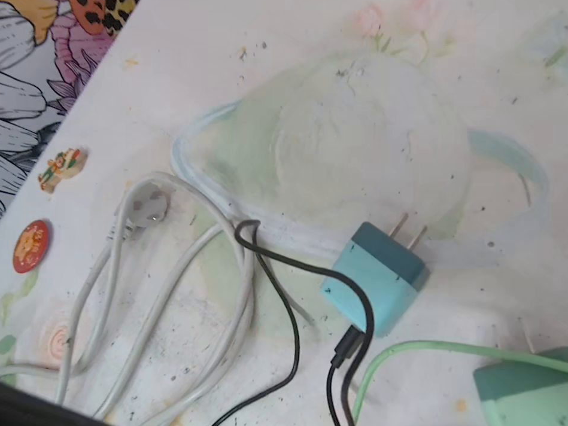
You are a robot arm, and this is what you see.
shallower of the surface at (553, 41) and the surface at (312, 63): The surface at (553, 41)
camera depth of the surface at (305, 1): 33 cm
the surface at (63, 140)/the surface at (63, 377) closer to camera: The surface at (63, 377)
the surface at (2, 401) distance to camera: 10 cm
